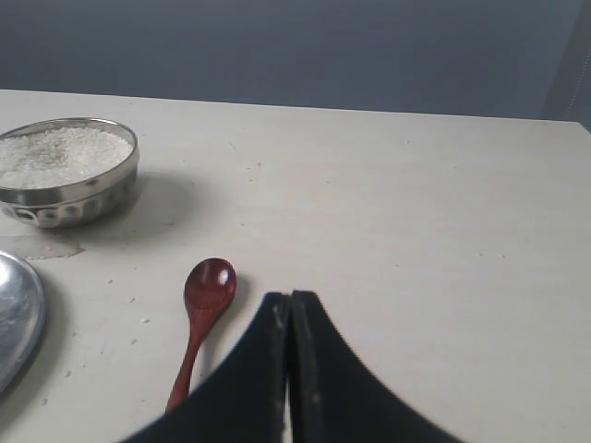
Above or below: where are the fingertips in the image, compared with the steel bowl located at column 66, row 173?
below

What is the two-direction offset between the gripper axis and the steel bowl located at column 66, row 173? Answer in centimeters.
19.8 to the left / 4.7 down

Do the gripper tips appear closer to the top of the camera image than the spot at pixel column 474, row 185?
no

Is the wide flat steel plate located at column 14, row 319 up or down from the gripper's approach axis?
down

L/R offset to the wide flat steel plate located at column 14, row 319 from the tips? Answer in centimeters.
19.6 to the left

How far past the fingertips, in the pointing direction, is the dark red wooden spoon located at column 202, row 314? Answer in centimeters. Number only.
18.0

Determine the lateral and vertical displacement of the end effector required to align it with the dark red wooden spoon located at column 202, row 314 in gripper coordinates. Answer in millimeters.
63 to the left / 119 down

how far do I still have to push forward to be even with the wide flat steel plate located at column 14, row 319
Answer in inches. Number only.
7.0

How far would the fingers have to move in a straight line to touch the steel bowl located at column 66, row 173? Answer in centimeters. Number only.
35.5

